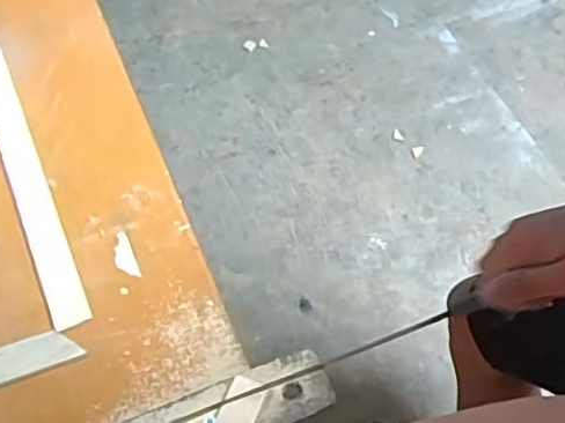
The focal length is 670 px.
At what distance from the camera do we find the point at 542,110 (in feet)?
5.200

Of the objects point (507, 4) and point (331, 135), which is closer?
point (331, 135)

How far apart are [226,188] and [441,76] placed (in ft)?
2.006

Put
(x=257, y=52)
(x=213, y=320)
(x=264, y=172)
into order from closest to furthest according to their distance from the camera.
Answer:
(x=213, y=320), (x=264, y=172), (x=257, y=52)

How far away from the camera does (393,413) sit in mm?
1249

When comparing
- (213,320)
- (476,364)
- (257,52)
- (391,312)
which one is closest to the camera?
(213,320)

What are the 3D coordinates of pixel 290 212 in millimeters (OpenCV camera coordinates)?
(17, 1, 1456)

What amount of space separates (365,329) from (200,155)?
0.551m

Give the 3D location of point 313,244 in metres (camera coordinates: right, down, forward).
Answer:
(0.066, 0.070, 1.414)

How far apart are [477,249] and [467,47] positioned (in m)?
0.555

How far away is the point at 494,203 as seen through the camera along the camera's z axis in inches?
57.88

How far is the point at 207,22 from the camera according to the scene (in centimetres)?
168.6

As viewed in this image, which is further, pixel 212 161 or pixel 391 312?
pixel 212 161

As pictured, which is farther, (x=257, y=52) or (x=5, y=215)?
(x=257, y=52)

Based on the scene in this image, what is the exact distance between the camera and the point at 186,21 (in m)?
1.679

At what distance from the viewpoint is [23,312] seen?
1.714 ft

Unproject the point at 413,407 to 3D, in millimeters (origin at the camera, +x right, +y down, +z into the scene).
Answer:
(250, 373, 1253)

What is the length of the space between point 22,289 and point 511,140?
4.184 ft

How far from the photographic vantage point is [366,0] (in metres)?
1.728

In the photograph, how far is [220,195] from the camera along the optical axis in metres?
1.457

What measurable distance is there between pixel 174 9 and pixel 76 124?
1.170 meters

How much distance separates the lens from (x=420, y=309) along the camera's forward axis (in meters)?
1.360

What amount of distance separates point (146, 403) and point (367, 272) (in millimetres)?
942
